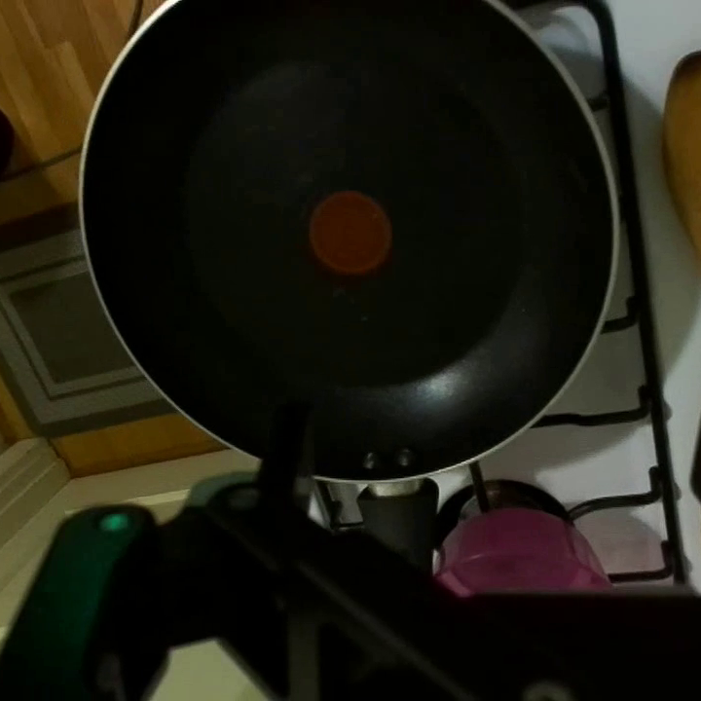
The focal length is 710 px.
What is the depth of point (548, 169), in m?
0.341
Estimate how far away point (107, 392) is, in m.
1.637
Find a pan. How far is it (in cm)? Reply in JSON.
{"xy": [350, 198], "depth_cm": 37.5}
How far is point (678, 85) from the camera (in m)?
0.351
